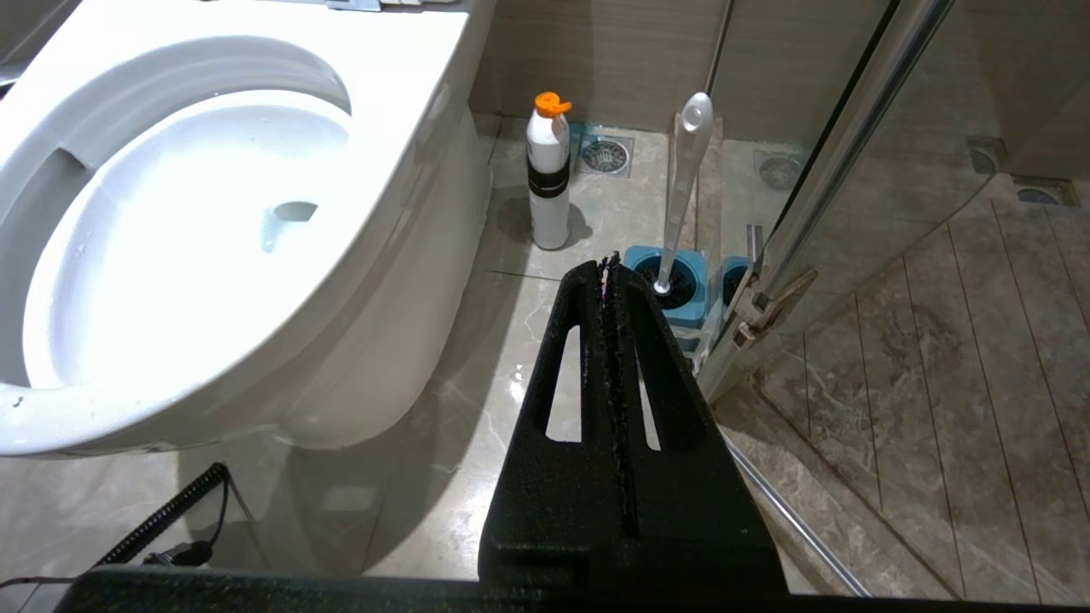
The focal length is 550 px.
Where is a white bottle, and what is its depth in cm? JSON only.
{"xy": [547, 130], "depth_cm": 70.3}
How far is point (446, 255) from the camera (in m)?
0.779
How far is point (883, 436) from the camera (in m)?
0.701
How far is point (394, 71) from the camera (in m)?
0.505
